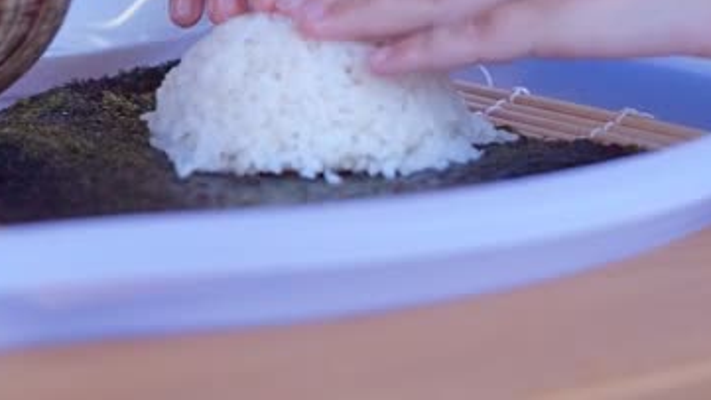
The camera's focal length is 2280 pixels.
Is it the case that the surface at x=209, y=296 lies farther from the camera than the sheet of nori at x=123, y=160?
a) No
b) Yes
a)
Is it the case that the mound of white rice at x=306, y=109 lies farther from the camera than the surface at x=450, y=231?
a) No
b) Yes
b)
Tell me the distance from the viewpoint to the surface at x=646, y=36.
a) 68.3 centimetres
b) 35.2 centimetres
a)
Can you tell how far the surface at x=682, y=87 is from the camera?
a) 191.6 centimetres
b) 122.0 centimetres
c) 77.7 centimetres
c)
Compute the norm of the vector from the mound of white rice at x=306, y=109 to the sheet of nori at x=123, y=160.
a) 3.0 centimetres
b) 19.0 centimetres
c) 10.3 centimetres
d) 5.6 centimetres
d)
